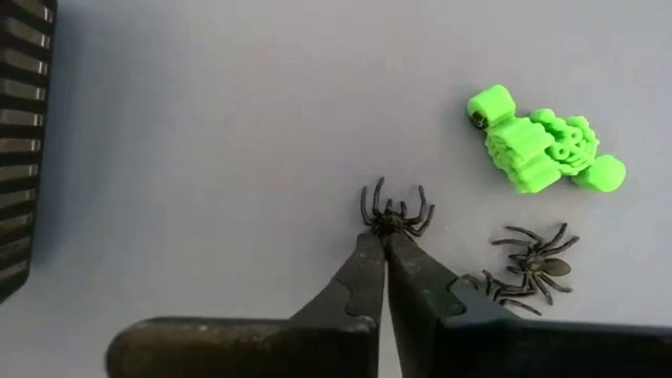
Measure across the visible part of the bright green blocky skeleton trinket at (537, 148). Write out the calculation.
Actual span ≈ 2.9 cm
Opposite edges: (507, 174), (576, 117)
Apparent span = √((576 - 507)² + (174 - 117)²) = 89 px
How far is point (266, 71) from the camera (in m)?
0.10
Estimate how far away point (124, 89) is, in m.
0.10
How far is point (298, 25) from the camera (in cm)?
10.0
